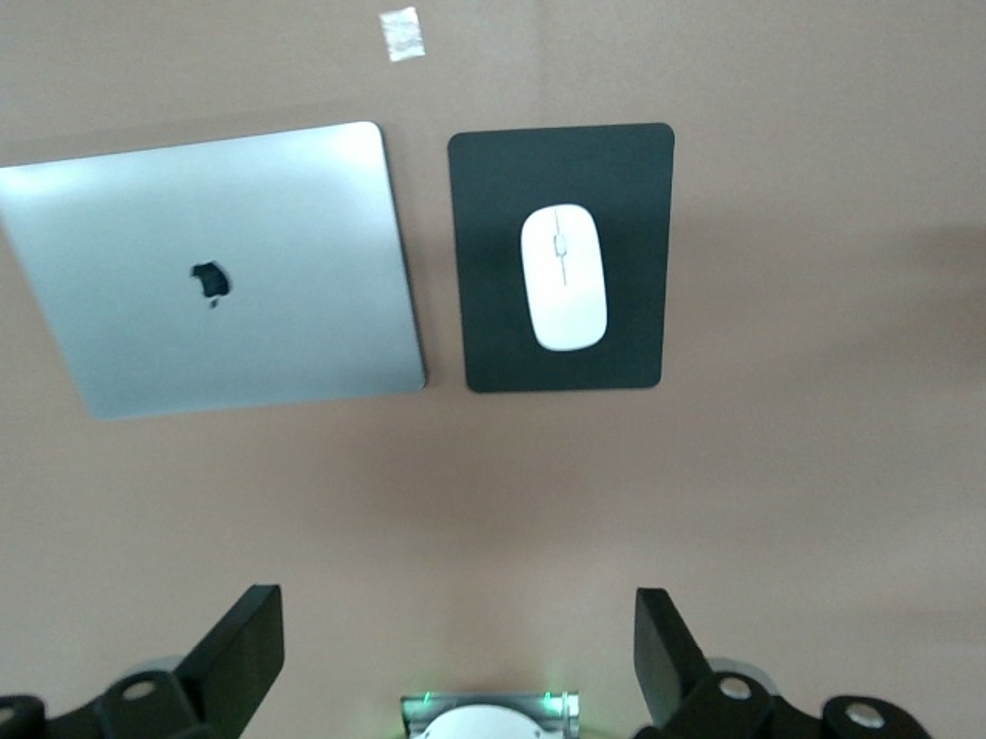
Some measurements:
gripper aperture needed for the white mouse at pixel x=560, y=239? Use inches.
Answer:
~2.4 inches.
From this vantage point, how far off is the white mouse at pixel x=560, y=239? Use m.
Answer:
~0.446 meters.
